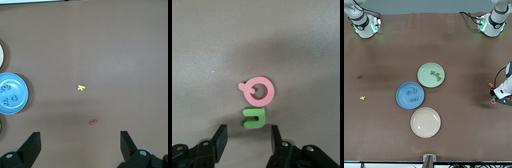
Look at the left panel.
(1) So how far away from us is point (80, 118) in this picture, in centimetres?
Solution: Its depth is about 65.1 centimetres.
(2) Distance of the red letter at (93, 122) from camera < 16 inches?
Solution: no
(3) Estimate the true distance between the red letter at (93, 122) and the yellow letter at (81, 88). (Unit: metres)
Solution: Roughly 0.174 metres.
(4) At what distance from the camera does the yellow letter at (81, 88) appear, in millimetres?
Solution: Roughly 641 millimetres from the viewpoint.
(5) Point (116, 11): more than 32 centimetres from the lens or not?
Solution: yes
